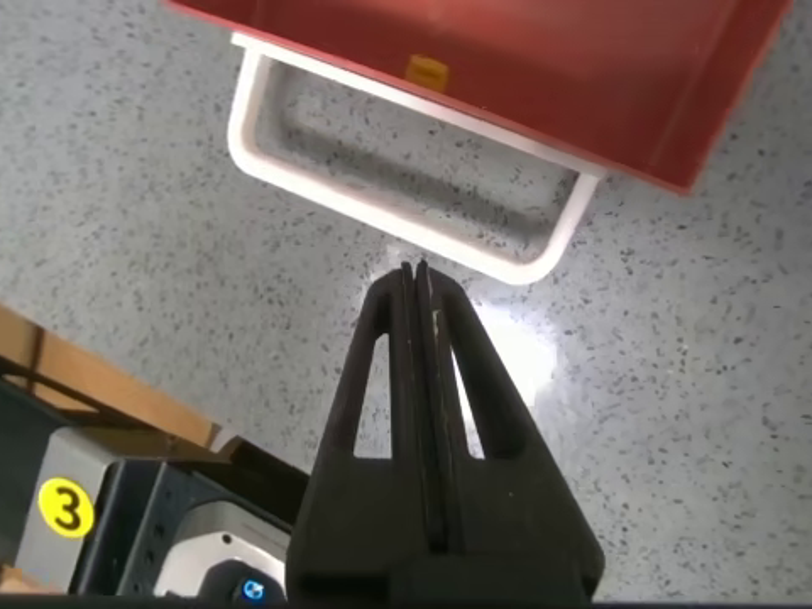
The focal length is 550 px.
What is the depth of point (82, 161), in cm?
30.9
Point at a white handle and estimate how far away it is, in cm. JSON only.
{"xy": [405, 225], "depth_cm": 22.4}
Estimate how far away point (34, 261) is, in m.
0.34
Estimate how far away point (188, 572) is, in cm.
41.1
